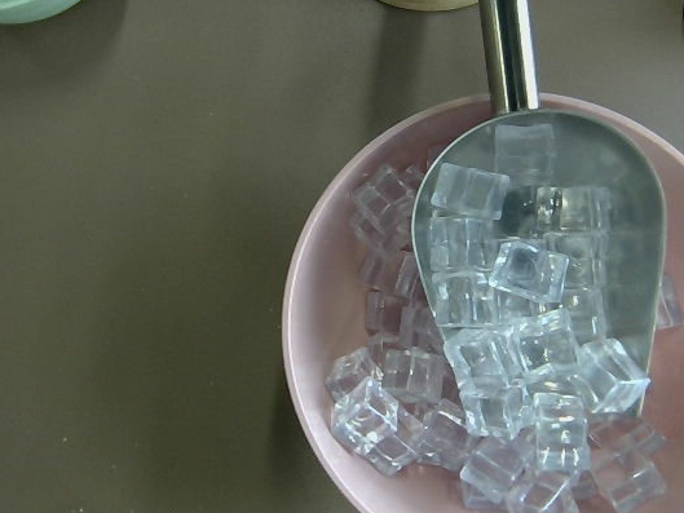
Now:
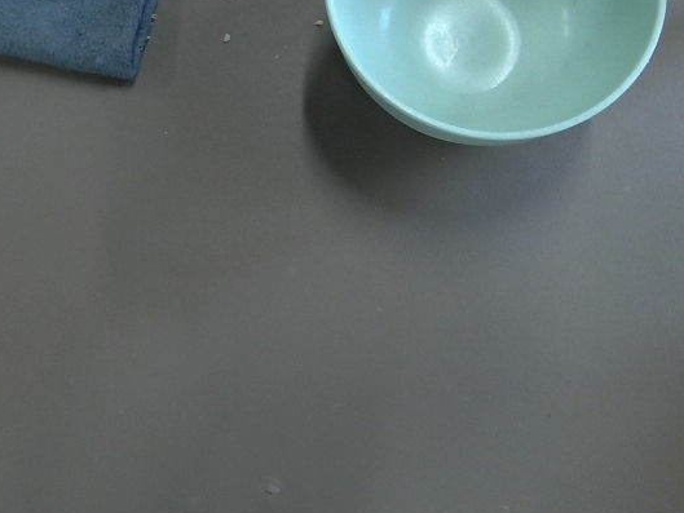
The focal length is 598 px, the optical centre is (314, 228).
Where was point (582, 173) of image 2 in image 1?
[106, 63]
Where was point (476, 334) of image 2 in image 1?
[0, 173]
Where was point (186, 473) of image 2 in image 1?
out of view
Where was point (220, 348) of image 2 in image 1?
out of view
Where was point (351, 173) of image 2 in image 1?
out of view
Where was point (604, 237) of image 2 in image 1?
[112, 112]
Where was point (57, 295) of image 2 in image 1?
out of view
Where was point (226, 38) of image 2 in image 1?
out of view
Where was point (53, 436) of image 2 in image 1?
out of view
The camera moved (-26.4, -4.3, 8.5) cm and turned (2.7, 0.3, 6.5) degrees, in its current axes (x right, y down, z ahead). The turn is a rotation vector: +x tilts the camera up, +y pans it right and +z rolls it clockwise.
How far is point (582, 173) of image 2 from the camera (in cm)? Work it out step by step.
In image 1: (106, 63)
Lens distortion: small
Without the rotation = (106, 63) rotated by (-2.7, -0.3, -6.5) degrees = (89, 117)
Shift in x = 89 - 582 = -493 px
Pixels from centre = 89 - 314 = -225 px
Depth = (focal length × move right - pixels from centre × move ahead) / shift = (598 × (-26.4) - (-225) × 8.5) / (-493) = (-15787.2 - (-1912.5)) / (-493) = -13874.7 / (-493) = 28.1 cm
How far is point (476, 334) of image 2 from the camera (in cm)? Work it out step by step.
In image 1: (0, 173)
Lens distortion: small
Without the rotation = (0, 173) rotated by (-2.7, -0.3, -6.5) degrees = (-6, 237)
Shift in x = -6 - 476 = -482 px
Pixels from centre = -6 - 314 = -320 px
Depth = (focal length × move right - pixels from centre × move ahead) / shift = (598 × (-26.4) - (-320) × 8.5) / (-482) = (-15787.2 - (-2720)) / (-482) = -13067.2 / (-482) = 27.1 cm
